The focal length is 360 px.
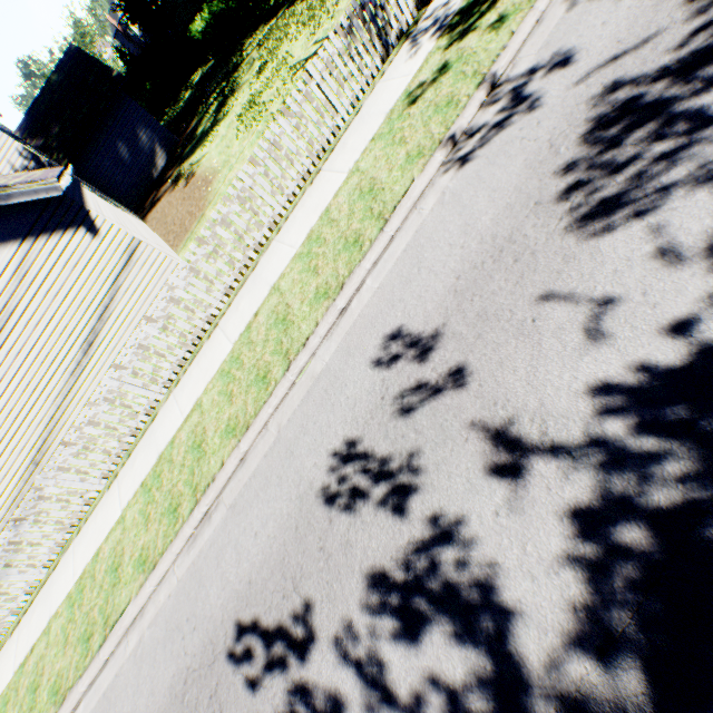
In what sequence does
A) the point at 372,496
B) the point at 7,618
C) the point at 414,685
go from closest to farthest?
the point at 414,685 → the point at 372,496 → the point at 7,618

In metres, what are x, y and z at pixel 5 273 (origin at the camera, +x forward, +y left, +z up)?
(7.94, 7.83, 1.85)

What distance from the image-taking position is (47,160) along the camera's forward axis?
48.6 ft

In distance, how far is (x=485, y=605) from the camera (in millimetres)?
2881

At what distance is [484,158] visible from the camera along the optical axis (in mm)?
4922

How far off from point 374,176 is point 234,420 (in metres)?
4.83

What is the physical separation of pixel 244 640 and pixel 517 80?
8212 millimetres

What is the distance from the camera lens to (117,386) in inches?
293

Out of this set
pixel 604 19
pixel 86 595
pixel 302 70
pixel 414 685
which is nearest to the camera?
pixel 414 685

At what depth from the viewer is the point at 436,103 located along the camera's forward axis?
5969mm

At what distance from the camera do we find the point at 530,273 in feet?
12.4

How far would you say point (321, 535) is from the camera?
4.11 metres

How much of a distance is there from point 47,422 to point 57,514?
119 inches

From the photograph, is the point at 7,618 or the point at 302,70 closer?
the point at 7,618

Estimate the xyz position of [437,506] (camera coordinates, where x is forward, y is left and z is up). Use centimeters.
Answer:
(343, -78, -144)

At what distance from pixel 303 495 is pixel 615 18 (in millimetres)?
7163

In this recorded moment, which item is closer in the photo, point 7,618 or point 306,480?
point 306,480

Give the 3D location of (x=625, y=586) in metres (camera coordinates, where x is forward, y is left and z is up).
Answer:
(2.43, -1.84, -1.57)

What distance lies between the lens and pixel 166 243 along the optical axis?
44.5 ft

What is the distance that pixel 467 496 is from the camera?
330cm

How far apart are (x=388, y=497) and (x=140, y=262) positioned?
29.7ft

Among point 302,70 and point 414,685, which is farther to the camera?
point 302,70

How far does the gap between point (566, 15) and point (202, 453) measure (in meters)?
8.67
